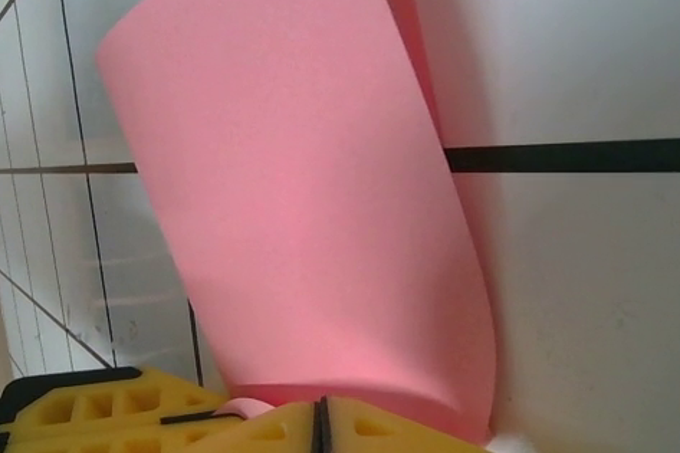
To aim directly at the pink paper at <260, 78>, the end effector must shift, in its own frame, up.
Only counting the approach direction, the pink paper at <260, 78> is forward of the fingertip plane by 4 centimeters.
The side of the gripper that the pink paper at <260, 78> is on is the left.
